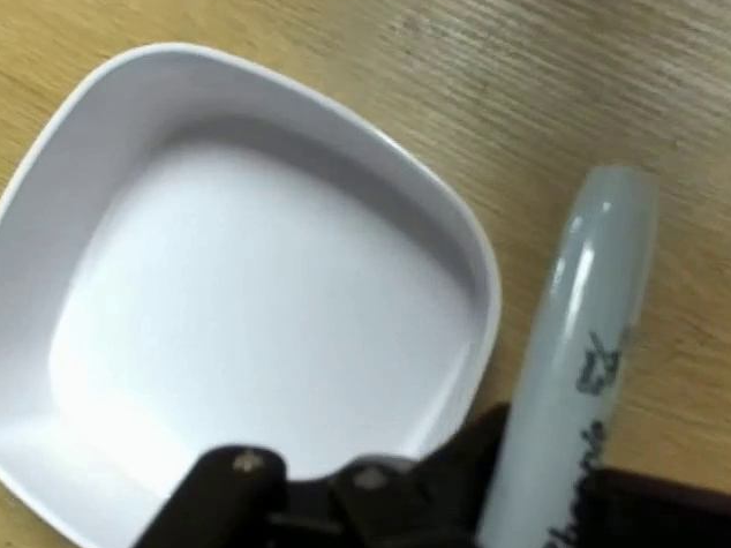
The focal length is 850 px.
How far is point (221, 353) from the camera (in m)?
0.342
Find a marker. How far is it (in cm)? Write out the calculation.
Pixel: (587, 278)
Opposite edges: (518, 379), (614, 401)
Size in pixels = √((614 − 518)² + (401 − 379)²) = 98 px
True size ≈ 1.6 cm
Distance = focal length × true size / size in pixels = 850 × 1.6 / 98 = 13.9 cm
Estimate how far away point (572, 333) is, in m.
0.139
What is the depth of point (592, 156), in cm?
31.9
